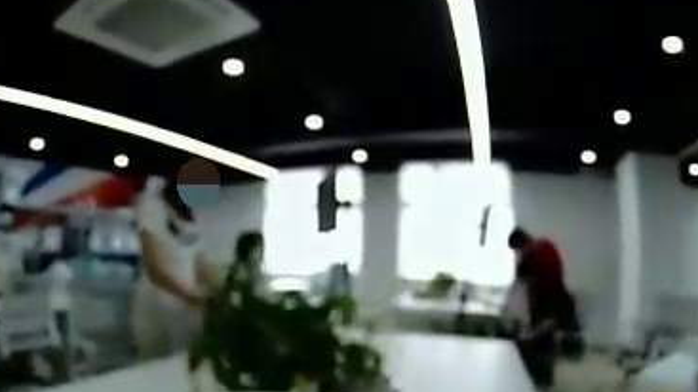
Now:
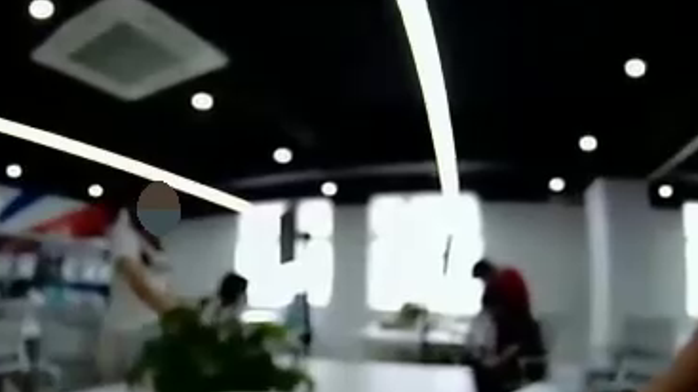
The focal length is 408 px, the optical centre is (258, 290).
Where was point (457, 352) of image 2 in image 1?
[491, 324]
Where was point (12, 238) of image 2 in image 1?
[36, 212]
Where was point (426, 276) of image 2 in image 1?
[458, 246]
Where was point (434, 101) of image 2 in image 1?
[470, 69]
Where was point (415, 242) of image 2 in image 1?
[446, 211]
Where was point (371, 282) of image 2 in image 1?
[402, 251]
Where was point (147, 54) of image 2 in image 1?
[176, 19]
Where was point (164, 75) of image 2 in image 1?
[193, 40]
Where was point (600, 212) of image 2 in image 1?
[630, 186]
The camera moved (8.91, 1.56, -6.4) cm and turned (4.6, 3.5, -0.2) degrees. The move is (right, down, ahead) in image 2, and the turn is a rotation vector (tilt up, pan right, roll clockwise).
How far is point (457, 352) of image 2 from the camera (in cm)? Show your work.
In image 1: (491, 324)
Lens distortion: too large to triangulate
Estimated depth ≈ 319.6 cm
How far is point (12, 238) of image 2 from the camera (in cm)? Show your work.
In image 1: (36, 212)
Lens distortion: too large to triangulate
Estimated depth ≈ 560.6 cm
